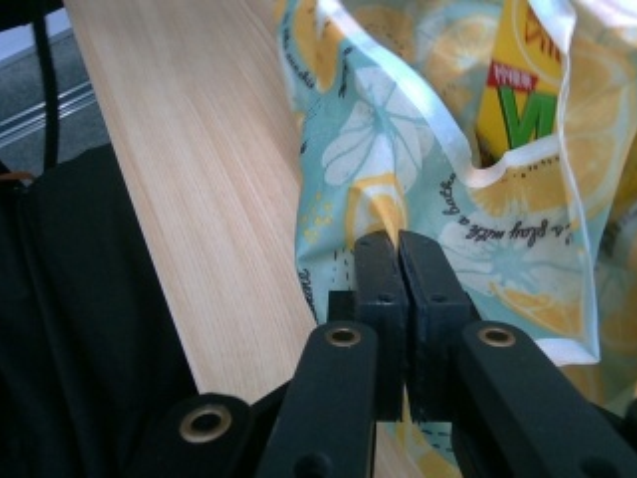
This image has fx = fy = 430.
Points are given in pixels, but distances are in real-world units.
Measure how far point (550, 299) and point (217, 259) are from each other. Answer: 153 mm
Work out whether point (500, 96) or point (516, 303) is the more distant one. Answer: Point (500, 96)
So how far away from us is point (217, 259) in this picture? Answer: 219 mm
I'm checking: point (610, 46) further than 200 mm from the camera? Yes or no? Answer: No
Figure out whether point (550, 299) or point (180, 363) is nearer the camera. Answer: Point (550, 299)
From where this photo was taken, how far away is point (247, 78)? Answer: 270 mm
